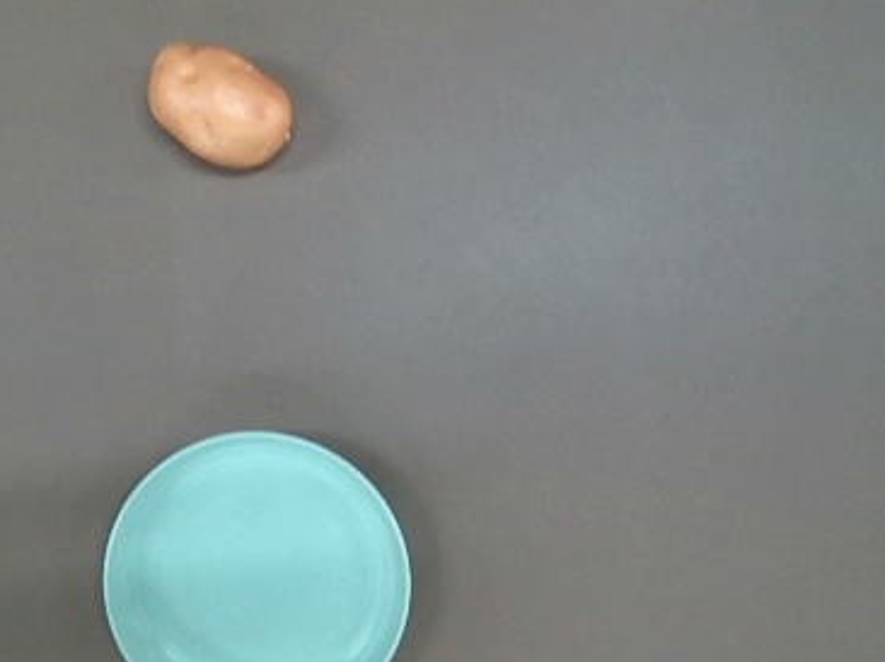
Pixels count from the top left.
(1) At the same distance, could all of the mint plate at (257, 583) be captured in a frame sized to just contain the potato at (221, 107)?
Solution: No.
(2) Is the mint plate at (257, 583) closest to the right or left edge of the photo?
Solution: Left.
(3) Would swinging the camera left bring the mint plate at (257, 583) closer to the middle of the image?
Solution: Yes.
(4) Set down on a tray, which would leave more free space on it, the mint plate at (257, 583) or the potato at (221, 107)?
Solution: The potato.
